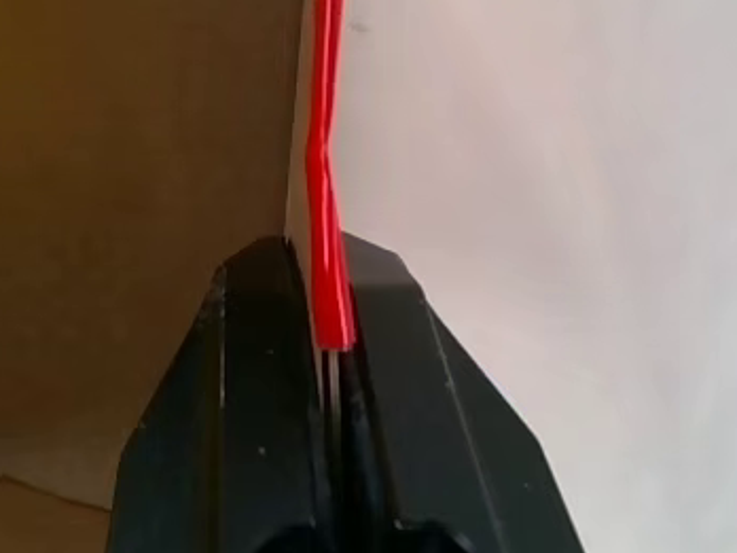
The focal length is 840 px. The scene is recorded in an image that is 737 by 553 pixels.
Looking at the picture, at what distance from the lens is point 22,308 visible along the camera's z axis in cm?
16.3

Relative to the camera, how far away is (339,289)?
72 mm

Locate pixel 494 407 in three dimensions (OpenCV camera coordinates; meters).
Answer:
(0.010, 0.010, 0.069)

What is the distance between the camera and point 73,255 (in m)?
0.158

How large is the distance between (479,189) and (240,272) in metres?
0.068

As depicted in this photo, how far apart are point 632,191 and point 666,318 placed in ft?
0.066

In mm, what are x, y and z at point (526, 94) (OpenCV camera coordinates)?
(25, -29, 137)

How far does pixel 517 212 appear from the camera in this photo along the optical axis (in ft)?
0.459

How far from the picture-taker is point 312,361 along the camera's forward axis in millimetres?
71

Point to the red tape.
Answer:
[322,153]

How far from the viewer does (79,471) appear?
16.4cm

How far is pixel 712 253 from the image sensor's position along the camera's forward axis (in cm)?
13.6

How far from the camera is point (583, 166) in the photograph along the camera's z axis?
137 mm

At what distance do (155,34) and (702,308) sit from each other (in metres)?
0.099

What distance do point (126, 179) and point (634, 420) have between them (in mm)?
95
